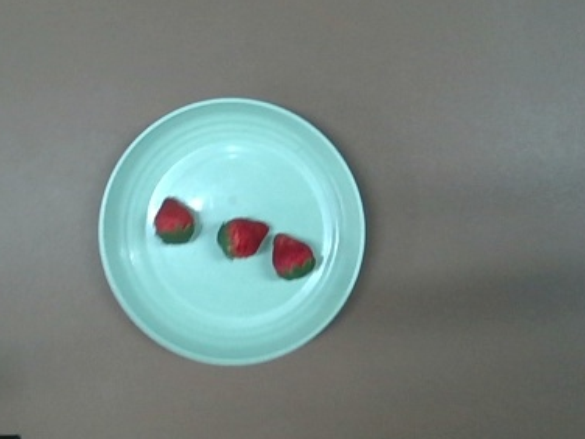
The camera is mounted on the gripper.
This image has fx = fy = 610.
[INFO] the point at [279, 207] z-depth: 47 cm
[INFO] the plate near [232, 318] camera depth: 47 cm
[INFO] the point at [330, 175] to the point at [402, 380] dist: 17 cm
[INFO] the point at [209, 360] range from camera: 45 cm
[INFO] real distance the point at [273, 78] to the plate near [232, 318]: 19 cm
